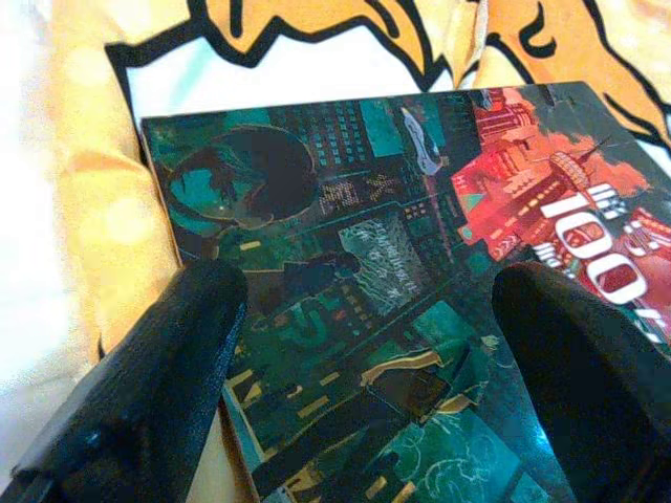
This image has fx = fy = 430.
The range from the camera to pixel x=509, y=211 is 14.6 cm.
The range from the camera to pixel x=186, y=431 is 7.1 cm.
The range from the camera to pixel x=107, y=366 is 6.4 cm.
The range from the camera to pixel x=314, y=270 is 11.3 cm.
